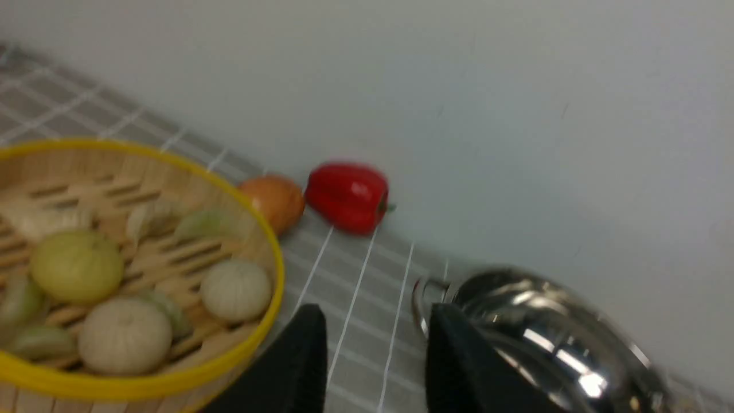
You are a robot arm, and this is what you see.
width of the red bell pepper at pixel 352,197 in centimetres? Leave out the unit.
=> 8.5
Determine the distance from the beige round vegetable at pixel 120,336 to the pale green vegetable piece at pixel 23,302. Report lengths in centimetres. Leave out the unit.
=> 6.6
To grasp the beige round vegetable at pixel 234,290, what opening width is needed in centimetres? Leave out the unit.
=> 4.7
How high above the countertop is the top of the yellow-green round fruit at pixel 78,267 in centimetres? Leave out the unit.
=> 6.3
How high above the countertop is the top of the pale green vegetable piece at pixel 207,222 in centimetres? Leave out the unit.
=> 4.9
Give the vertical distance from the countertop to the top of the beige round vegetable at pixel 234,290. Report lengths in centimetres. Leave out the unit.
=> 6.2
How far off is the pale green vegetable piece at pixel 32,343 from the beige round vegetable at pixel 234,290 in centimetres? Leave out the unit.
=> 11.8
